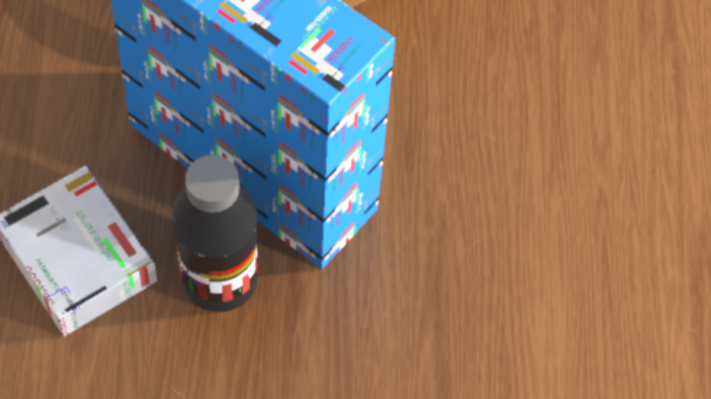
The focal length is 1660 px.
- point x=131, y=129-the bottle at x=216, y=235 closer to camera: the bottle at x=216, y=235
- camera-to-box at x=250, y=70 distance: 91 centimeters
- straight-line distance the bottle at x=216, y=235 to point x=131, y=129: 17 centimeters
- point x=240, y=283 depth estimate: 101 centimeters
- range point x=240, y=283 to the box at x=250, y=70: 16 centimeters
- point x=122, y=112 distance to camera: 110 centimeters
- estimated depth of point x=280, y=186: 100 centimeters
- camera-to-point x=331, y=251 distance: 105 centimeters
